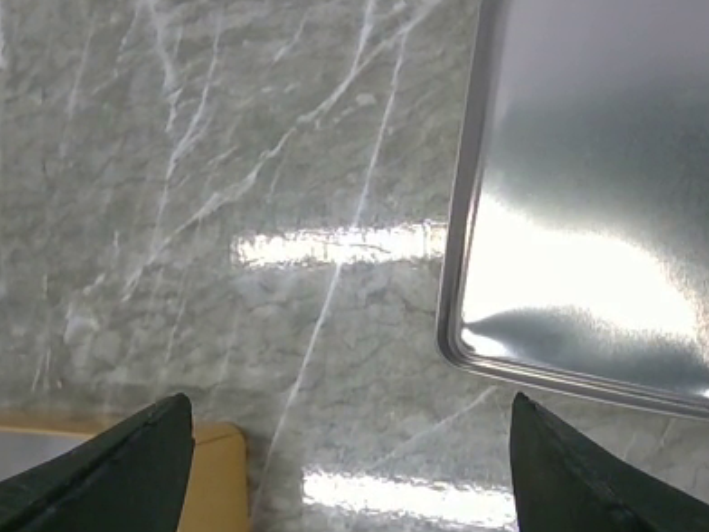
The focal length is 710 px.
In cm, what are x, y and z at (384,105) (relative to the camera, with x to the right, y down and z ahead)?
(1.3, -6.8, 31.0)

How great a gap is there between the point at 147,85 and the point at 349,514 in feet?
0.766

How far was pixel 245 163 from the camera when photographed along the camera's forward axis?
1.119ft

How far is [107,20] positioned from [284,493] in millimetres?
258

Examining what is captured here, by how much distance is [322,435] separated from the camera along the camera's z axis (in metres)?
0.317

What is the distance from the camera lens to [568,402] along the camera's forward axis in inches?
10.60

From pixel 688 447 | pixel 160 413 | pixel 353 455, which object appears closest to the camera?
pixel 160 413

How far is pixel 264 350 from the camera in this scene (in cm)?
33.2

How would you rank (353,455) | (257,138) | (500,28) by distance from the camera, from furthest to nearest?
(257,138) → (353,455) → (500,28)

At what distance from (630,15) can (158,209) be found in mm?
232

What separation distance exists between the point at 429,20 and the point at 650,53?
0.294ft

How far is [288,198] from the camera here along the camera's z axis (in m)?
0.329

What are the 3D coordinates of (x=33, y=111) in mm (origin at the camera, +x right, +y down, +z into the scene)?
(-179, -85, 406)

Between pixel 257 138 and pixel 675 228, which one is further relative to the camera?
pixel 257 138

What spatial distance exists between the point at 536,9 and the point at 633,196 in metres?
0.082

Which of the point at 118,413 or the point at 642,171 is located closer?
the point at 642,171

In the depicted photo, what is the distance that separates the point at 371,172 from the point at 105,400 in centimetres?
19.1

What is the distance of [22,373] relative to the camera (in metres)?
0.406

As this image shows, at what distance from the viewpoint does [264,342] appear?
332 mm

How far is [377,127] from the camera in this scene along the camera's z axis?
311 mm

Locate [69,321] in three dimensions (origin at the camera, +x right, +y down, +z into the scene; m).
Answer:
(-0.156, 0.030, 0.390)

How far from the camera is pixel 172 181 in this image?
1.182ft

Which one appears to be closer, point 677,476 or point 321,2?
point 677,476
